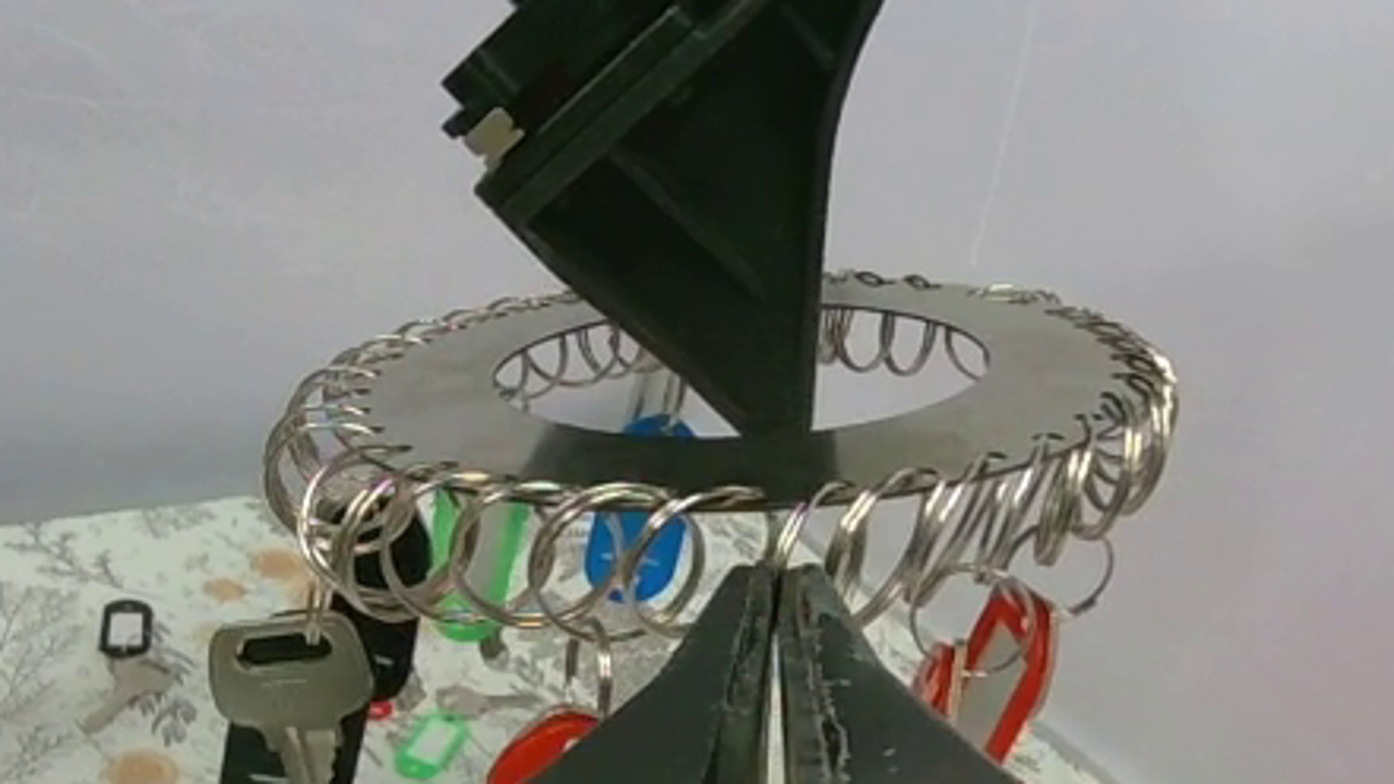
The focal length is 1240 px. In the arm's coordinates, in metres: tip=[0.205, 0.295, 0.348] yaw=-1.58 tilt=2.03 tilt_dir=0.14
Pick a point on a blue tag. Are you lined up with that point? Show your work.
Blue tag: pixel (617, 532)
Spot straight below the gripper: (780, 592)
Error right in the image ≈ -0.020 m
Error up in the image ≈ 0.012 m
Image right, in the arm's axes = (cos(yaw), sin(yaw)) = (cos(-1.58), sin(-1.58)) = (-0.009, -1.000)
Image up, in the arm's axes = (-sin(yaw), cos(yaw)) = (1.000, -0.009)
Move = error right × image right + error up × image up = -0.020 × (-0.009, -1.000) + 0.012 × (1.000, -0.009) = (0.012, 0.020) m
Goal = tip + move = (0.205, 0.295) + (0.012, 0.020) = (0.217, 0.315) m
Length of the move = √(0.012² + 0.020²) = 0.023 m
Lined up (within 0.02 m)? 0.023 ≥ 0.02, so no
